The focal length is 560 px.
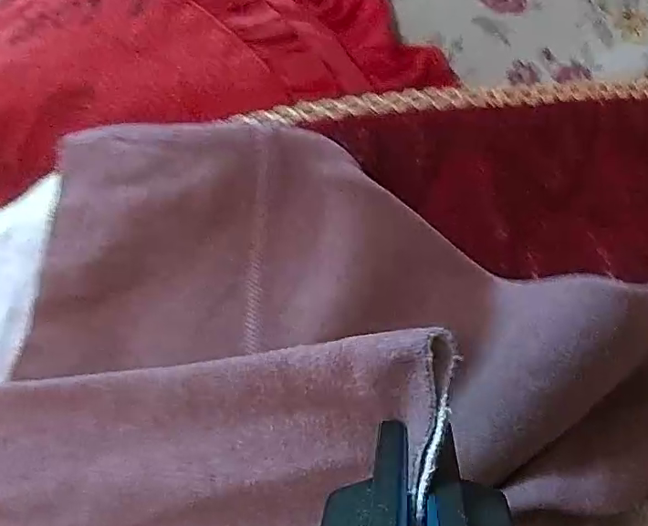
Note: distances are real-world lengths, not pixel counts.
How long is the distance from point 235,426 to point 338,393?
0.03 meters

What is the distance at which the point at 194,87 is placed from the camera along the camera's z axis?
0.20m

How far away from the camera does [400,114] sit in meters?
0.20

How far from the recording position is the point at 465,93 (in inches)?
8.23

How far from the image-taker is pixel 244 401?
13.7 centimetres

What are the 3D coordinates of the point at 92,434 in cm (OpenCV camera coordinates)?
(-6.8, 4.8, 14.7)

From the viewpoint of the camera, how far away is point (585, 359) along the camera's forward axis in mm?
131

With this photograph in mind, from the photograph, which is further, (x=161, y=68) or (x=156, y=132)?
(x=161, y=68)

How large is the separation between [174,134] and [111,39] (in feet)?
0.24

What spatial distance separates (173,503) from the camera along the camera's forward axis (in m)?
0.14

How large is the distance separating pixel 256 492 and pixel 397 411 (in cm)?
4.2

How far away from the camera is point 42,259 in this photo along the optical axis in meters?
0.18

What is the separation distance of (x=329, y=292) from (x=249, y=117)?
76 millimetres

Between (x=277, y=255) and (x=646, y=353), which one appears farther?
(x=277, y=255)

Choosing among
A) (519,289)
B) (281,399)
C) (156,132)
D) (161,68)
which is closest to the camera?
(281,399)

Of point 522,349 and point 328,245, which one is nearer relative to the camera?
point 522,349

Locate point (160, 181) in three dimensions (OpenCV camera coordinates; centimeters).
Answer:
(-5.3, -2.6, 17.5)

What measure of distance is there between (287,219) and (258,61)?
7.7 centimetres

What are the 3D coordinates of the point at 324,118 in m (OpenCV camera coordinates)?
(-0.001, -0.051, 0.195)

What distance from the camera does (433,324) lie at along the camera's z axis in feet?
0.54

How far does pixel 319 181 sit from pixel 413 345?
0.06 metres

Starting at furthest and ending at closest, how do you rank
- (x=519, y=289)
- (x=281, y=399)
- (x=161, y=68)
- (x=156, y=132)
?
(x=161, y=68), (x=156, y=132), (x=519, y=289), (x=281, y=399)

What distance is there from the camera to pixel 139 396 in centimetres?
14.5
